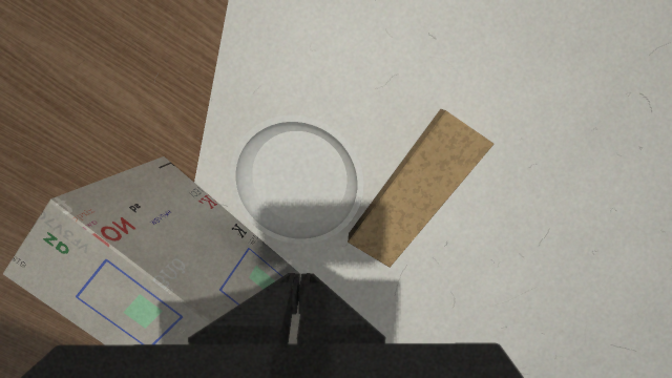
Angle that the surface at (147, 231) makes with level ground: 90 degrees
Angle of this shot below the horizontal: 70 degrees
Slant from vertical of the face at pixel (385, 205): 89 degrees
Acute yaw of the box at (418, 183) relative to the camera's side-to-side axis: 58 degrees
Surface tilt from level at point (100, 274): 0 degrees
